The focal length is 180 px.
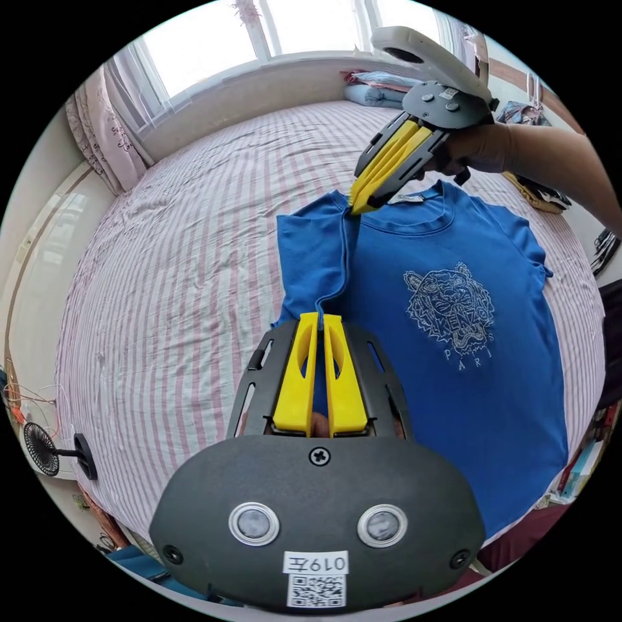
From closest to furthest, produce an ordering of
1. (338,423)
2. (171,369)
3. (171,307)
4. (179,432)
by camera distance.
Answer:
(338,423) < (179,432) < (171,369) < (171,307)

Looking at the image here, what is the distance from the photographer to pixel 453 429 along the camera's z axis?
187 mm

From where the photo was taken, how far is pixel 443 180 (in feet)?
1.21

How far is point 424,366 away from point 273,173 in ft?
2.12

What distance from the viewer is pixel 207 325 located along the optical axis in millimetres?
323

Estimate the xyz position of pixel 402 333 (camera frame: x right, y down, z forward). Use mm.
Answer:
(132, 27, 250)

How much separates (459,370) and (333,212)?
373 millimetres

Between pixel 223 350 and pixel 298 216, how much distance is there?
313mm

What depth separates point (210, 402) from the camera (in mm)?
269

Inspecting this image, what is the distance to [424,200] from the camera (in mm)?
335

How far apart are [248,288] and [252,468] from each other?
0.33m

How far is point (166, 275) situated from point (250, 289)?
0.960 feet

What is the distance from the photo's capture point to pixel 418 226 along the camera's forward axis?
0.31 metres

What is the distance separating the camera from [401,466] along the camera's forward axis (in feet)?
0.14

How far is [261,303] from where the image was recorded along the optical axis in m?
0.32

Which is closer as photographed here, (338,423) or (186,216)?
(338,423)

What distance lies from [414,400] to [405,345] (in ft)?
0.26

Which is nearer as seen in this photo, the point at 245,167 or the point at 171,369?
the point at 171,369

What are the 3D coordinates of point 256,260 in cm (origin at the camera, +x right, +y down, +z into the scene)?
(-12.0, -11.3, 36.0)

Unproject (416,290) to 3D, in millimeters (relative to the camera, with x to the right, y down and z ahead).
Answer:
(168, -39, 267)

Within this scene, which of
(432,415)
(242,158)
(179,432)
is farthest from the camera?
(242,158)

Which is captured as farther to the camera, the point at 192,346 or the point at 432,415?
the point at 192,346

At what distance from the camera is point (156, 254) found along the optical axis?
0.43m
